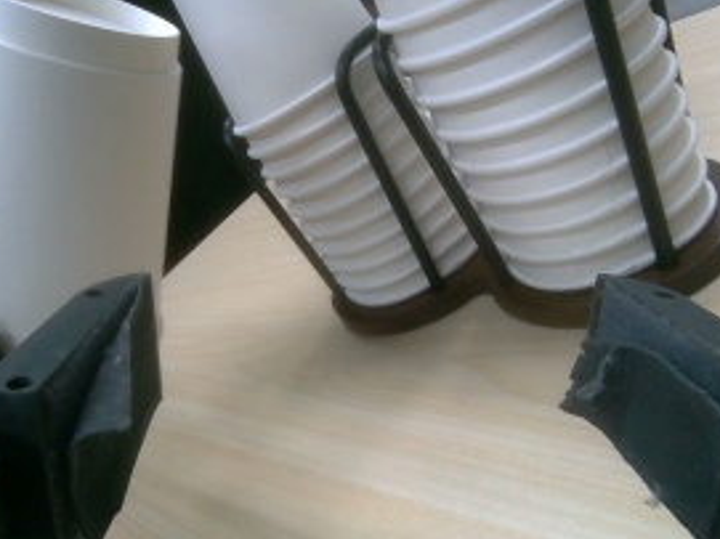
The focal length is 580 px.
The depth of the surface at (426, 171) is 27 cm.
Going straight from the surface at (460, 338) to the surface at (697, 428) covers 19 cm.
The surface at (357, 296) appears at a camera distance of 31 cm.
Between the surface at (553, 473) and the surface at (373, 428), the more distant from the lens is the surface at (373, 428).
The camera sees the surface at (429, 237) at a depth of 28 cm.
